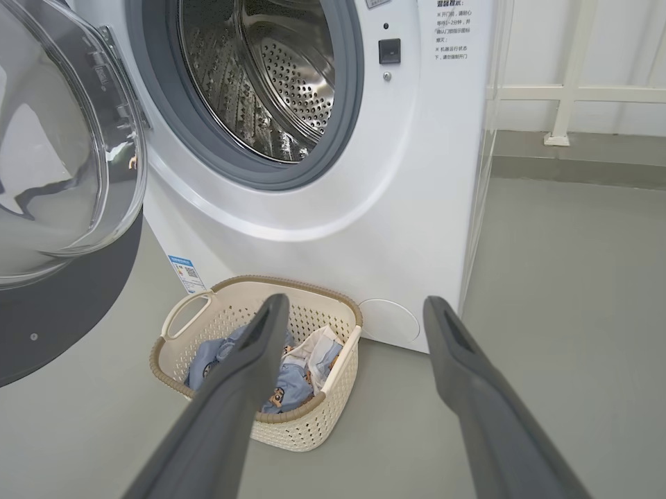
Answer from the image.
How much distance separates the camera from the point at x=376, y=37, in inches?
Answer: Maybe 12.7 inches.
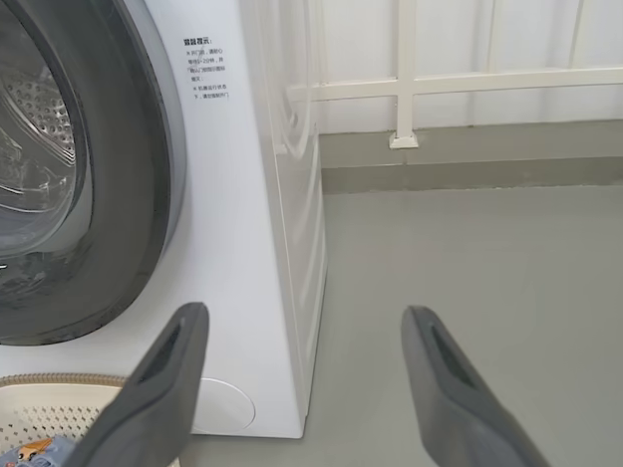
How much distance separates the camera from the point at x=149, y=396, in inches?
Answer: Maybe 3.0 inches.
